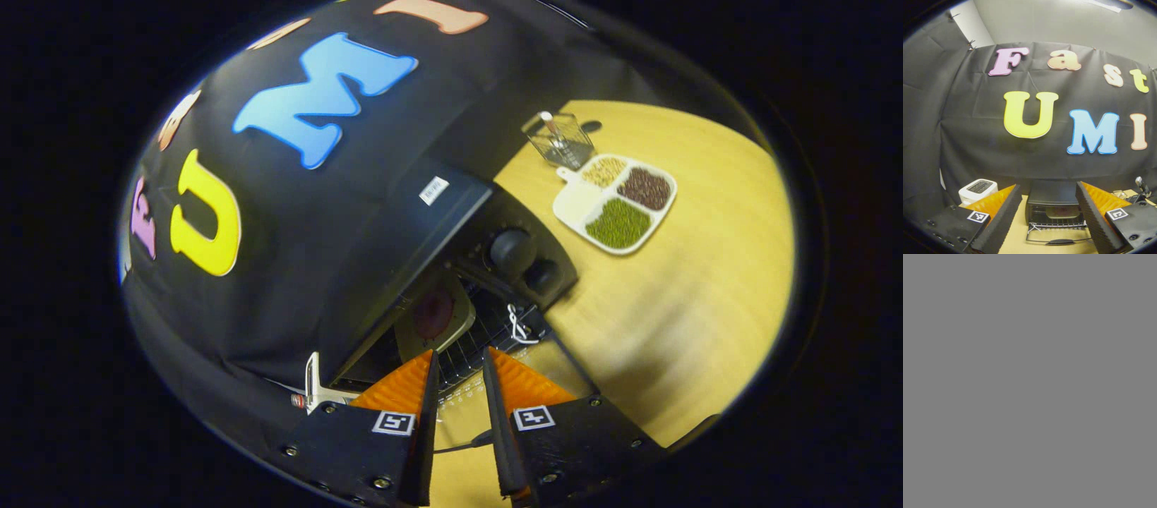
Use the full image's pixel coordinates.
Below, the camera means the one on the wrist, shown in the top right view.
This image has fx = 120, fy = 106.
Compared with pixel (1130, 166), is the toaster at (1055, 197) closer to the camera?

yes

Compared with pixel (995, 92), is pixel (1054, 172) closer to the camera?

yes

Compared with pixel (1148, 139), is pixel (1035, 218) closer to the camera?

yes

I want to know how far pixel (1015, 108) is from the camera. [centimeters]

79

What is the distance between pixel (1148, 139) and the toaster at (1055, 197), measured point to point (centimeters)?

91

Can you tell how far pixel (1099, 117) is from the camera (centimeters)?

73

